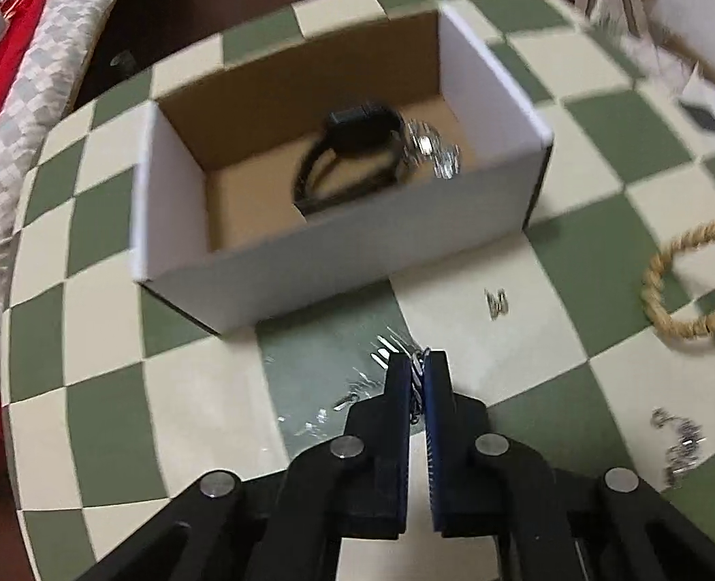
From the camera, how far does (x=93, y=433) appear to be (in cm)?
20.8

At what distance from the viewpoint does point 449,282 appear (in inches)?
8.12

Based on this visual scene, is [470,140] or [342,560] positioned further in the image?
[470,140]

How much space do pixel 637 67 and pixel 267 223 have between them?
0.30 metres

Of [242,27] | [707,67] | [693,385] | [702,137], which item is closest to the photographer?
[693,385]

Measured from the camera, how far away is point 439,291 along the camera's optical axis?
0.674 ft

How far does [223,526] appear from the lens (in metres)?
0.06

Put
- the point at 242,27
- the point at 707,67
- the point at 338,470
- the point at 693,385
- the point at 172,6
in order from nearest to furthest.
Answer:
1. the point at 338,470
2. the point at 693,385
3. the point at 242,27
4. the point at 707,67
5. the point at 172,6

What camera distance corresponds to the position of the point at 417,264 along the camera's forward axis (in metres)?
0.21

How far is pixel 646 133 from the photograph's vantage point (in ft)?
0.72

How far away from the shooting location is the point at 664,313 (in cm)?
17.0

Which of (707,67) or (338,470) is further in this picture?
(707,67)

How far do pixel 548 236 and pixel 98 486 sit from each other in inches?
11.79

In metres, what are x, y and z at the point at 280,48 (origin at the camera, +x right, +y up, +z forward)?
(-0.046, 0.130, 0.198)

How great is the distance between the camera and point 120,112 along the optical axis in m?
0.32

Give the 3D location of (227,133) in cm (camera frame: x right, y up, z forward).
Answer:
(-8.4, 9.5, 23.8)

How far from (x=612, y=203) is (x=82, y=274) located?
353mm

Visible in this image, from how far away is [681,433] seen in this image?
0.15 metres

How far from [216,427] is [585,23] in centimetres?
41.2

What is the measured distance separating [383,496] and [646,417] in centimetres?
16.5

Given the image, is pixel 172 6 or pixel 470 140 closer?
pixel 470 140

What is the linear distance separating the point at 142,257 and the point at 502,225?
167mm

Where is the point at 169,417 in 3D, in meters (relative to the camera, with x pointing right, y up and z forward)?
(-0.104, -0.070, 0.205)
